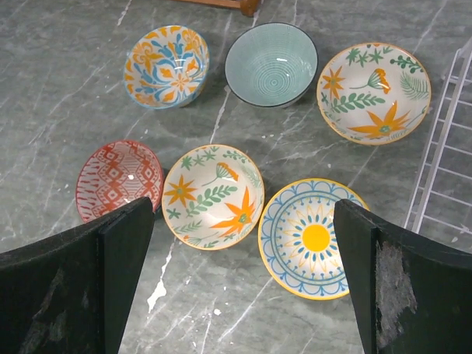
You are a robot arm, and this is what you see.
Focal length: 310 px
Input: How far left or right should I steer the arm to line up with the red-patterned bowl at x=123, y=173 (centimetres)? Number only. Use signs: + is right.
Output: -17.8
Input: Looking at this frame, how far are the fingertips from the painted bowl at x=374, y=91 (centimetres)? Number only.
Output: 30.3
Input: How far must you still advance to be level with the red-patterned bowl at x=123, y=173 (centimetres)? Number only.
Output: 17.6
